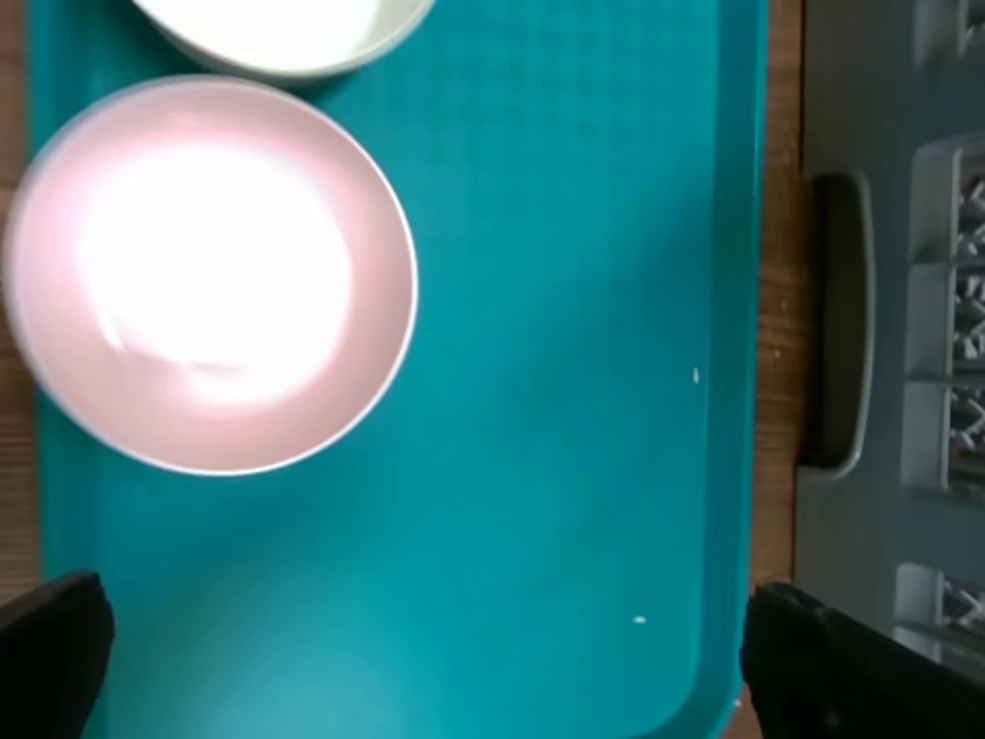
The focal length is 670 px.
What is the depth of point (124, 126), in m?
0.193
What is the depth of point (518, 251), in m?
0.288
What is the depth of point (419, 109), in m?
0.270
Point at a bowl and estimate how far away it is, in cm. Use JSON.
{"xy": [210, 267], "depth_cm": 23.6}
